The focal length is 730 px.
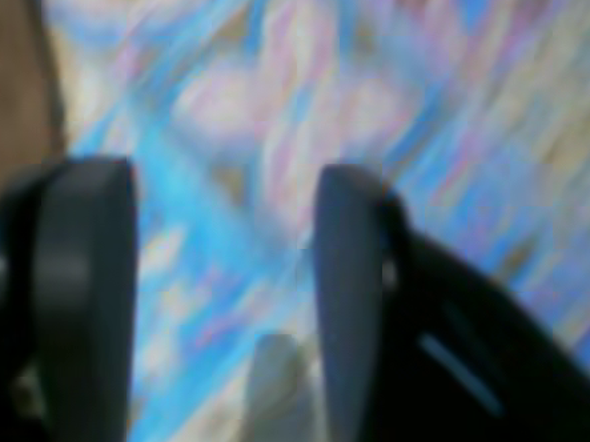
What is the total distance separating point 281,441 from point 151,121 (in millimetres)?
115

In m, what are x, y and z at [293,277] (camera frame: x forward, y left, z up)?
(0.246, 0.001, -0.019)

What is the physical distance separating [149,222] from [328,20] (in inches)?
3.82

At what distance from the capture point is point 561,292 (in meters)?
0.265

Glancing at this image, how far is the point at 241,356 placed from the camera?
237mm

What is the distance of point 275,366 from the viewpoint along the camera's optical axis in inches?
9.41

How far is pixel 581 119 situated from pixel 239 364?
0.500 ft

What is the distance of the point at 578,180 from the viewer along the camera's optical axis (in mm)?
274

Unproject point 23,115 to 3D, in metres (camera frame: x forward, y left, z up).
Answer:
(0.235, 0.090, 0.035)

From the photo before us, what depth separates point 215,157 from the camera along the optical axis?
24.8 cm

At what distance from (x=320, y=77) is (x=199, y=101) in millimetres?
44

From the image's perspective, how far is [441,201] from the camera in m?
0.262

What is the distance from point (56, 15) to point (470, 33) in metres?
0.147

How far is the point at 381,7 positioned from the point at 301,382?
136mm

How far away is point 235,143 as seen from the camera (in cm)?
25.0

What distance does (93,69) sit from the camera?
0.245 metres

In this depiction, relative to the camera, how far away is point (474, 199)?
0.869ft

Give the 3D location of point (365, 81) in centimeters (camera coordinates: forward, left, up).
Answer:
(26.5, -2.3, 4.9)
